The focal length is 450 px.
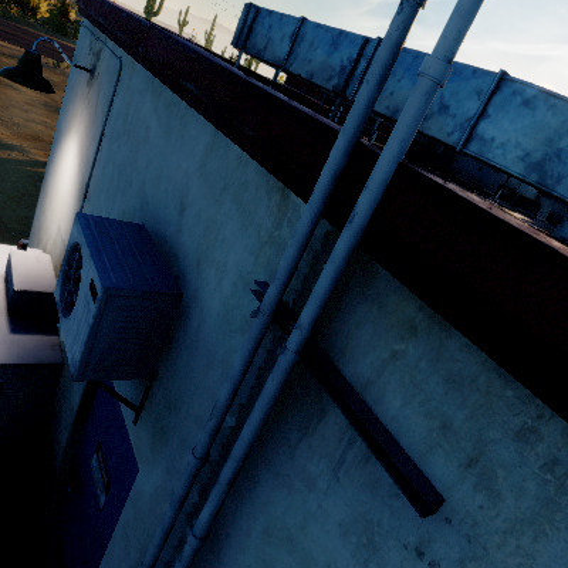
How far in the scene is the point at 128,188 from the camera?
10.8ft

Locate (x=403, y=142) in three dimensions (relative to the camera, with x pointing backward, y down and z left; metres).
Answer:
(-1.17, -0.37, -0.32)

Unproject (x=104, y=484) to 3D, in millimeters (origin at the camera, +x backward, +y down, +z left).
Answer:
(-3185, 1347, 1192)

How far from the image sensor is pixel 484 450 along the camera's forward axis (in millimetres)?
1020

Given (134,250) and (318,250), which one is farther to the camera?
(134,250)

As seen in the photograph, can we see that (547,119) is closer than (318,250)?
No

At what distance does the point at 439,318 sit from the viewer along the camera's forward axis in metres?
1.15

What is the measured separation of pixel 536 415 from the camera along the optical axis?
0.94 meters

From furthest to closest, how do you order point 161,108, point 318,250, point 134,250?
point 161,108 → point 134,250 → point 318,250

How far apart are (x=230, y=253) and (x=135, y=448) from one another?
136 centimetres

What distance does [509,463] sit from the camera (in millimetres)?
974

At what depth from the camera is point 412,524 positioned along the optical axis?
45.5 inches

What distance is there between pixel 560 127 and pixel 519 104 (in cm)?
22

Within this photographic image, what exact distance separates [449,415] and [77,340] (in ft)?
5.98

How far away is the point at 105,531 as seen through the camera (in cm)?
307

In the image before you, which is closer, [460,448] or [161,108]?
[460,448]

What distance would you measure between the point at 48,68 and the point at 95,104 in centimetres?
2202

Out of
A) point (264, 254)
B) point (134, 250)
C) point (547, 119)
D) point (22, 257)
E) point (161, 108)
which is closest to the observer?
point (264, 254)

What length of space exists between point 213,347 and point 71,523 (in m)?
2.58

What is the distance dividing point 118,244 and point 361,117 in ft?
5.28

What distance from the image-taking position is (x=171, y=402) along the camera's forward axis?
236cm

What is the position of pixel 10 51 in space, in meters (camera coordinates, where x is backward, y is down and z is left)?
(-22.10, -10.88, 12.67)

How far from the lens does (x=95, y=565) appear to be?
3.14 meters
